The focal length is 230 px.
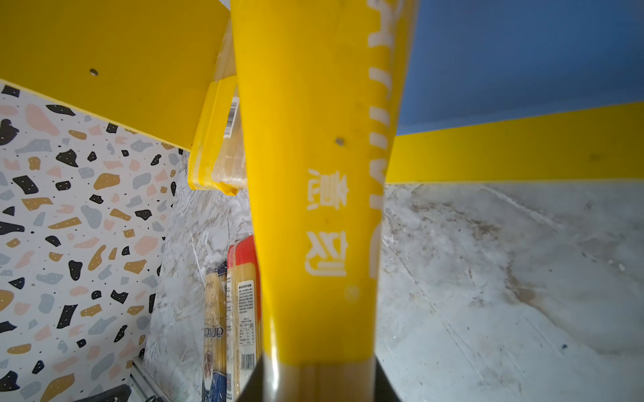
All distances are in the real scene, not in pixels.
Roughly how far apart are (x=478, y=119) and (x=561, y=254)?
0.521 ft

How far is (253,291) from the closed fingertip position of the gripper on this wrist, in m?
0.327

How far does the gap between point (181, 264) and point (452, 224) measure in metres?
0.645

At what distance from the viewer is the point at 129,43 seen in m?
0.234

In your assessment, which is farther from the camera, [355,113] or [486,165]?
[486,165]

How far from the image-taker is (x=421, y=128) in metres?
0.145

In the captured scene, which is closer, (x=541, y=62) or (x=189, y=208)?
(x=541, y=62)

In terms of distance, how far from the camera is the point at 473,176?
0.234 metres

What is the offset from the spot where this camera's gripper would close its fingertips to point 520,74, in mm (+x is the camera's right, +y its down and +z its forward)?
(106, -111, 22)

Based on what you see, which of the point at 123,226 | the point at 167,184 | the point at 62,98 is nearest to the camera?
the point at 62,98

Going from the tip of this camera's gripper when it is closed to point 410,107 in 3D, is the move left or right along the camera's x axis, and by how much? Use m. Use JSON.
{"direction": "right", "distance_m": 0.063}

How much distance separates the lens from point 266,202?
0.060m

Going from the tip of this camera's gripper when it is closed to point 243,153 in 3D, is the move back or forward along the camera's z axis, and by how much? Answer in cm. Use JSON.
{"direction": "forward", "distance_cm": 11.3}

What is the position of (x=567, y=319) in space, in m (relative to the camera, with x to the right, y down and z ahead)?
(0.205, 0.092, 0.184)

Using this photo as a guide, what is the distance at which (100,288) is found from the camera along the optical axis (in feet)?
2.088

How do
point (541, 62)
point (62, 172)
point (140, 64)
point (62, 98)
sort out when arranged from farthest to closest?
point (62, 172)
point (140, 64)
point (62, 98)
point (541, 62)

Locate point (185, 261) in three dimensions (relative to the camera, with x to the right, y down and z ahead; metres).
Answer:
(-0.345, 0.155, 0.597)

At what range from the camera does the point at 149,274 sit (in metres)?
0.724

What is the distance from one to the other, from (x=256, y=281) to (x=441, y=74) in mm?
375

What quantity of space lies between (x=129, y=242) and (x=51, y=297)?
189mm

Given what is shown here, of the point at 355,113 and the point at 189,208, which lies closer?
the point at 355,113

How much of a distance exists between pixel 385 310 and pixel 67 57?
1.296 ft

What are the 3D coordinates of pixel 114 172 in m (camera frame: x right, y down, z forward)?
(-0.601, -0.076, 0.672)

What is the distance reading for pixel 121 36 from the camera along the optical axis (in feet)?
0.751

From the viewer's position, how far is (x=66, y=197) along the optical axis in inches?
23.42

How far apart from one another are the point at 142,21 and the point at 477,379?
475mm

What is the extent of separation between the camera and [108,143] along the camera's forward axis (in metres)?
0.664
